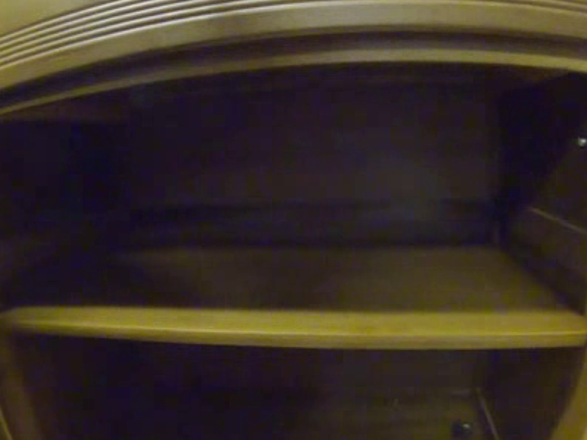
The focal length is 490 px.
Comparing the spot at pixel (x=253, y=324) and the spot at pixel (x=408, y=28), the smaller distance from the camera belongs to the spot at pixel (x=408, y=28).
Comparing the spot at pixel (x=48, y=272) and the spot at pixel (x=148, y=366), the smaller distance from the camera belongs to the spot at pixel (x=48, y=272).
Comparing the spot at pixel (x=527, y=294) and the spot at pixel (x=441, y=6), the smaller distance from the camera belongs to the spot at pixel (x=441, y=6).
The spot at pixel (x=506, y=386) lies at a distance from the spot at pixel (x=527, y=294) of about 18.0 centimeters.
The vector from the spot at pixel (x=441, y=6) to the spot at pixel (x=253, y=324) has a length of 26.8 centimeters.
The distance of the spot at pixel (x=148, y=366) from the spot at pixel (x=48, y=272) is about 27.8 centimeters.
The distance from the camera to the spot at pixel (x=506, y=386) comes out to 45.4 centimeters.
